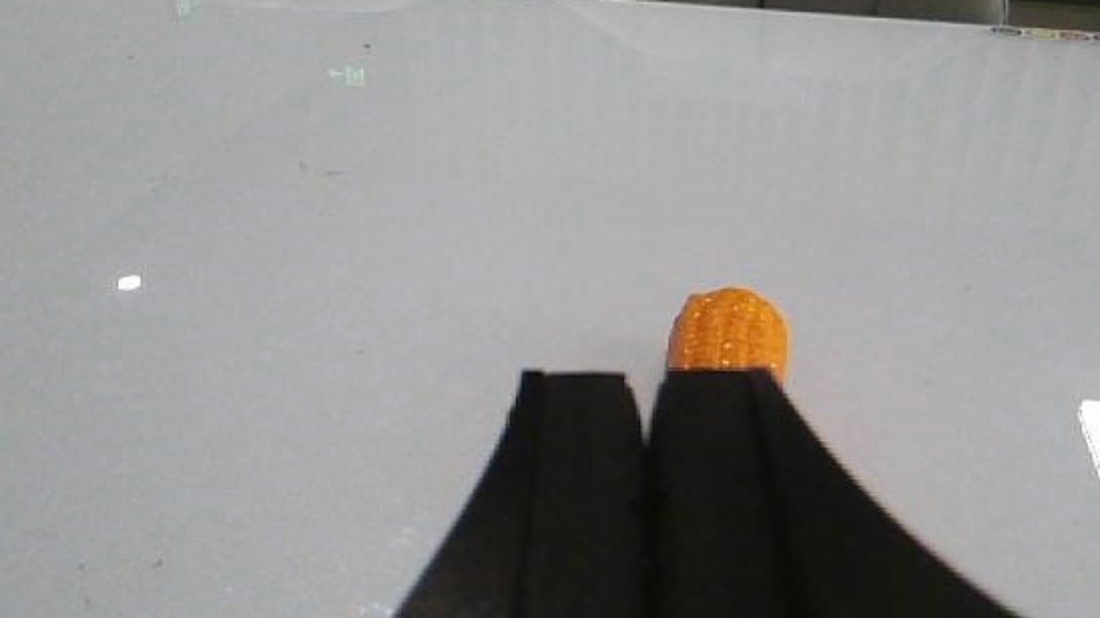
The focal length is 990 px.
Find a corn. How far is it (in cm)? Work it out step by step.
Pixel: (729, 332)
Endpoints: (674, 325), (788, 338)
Size in the image = √((788 - 674)² + (338 - 325)²) = 115 px
True size ≈ 4.4 cm
Distance = focal length · true size / size in the image = 990 · 4.4 / 115 = 37.9 cm
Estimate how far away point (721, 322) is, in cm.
37.9
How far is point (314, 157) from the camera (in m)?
0.586
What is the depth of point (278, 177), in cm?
56.1
